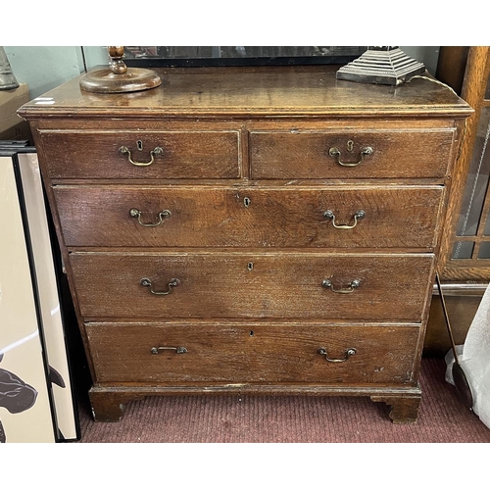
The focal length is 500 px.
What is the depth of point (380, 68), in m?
1.25
